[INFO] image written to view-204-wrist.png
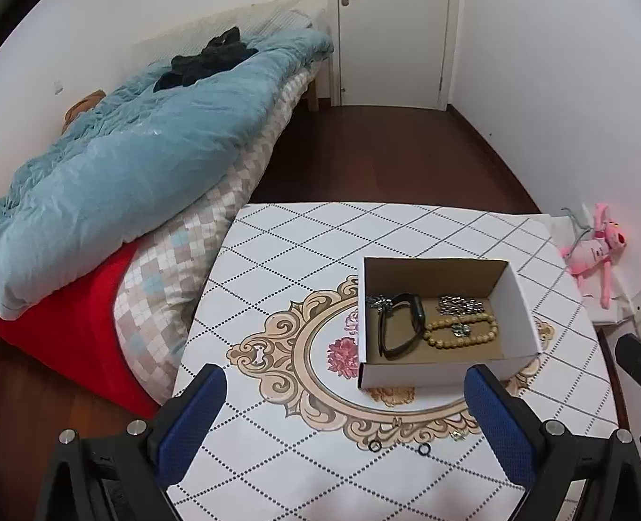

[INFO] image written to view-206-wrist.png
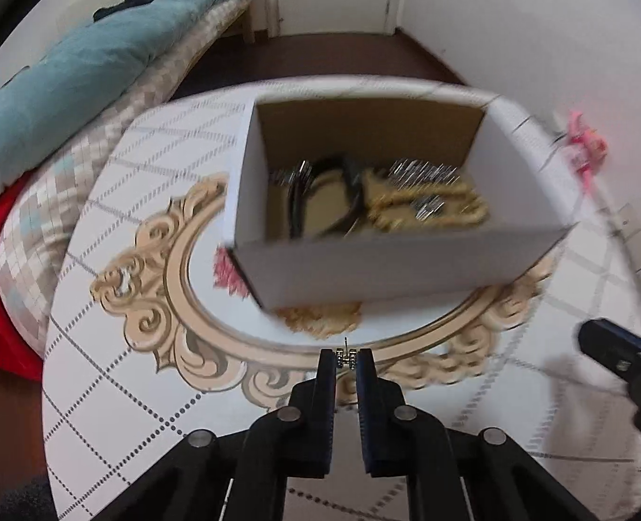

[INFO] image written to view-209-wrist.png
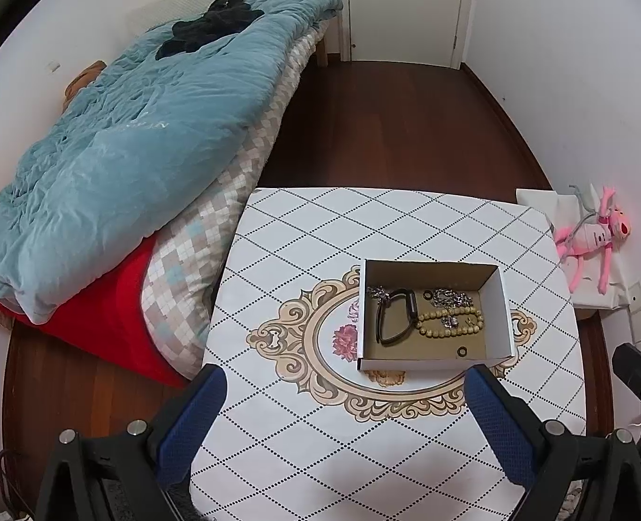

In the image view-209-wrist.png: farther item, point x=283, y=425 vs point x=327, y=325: Point x=327, y=325
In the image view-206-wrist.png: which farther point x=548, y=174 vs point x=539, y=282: Point x=548, y=174
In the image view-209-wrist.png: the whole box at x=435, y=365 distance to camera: 28.0 cm
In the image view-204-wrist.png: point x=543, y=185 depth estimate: 93.2 cm
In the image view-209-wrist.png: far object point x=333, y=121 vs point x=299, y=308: Point x=333, y=121
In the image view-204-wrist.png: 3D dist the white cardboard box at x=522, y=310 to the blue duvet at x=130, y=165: 54.0 cm
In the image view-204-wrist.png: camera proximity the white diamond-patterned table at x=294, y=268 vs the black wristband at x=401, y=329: The black wristband
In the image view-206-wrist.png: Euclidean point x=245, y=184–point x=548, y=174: 30.3 cm
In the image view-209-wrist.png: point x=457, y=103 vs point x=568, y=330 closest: Point x=568, y=330
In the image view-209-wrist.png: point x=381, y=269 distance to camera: 34.1 cm
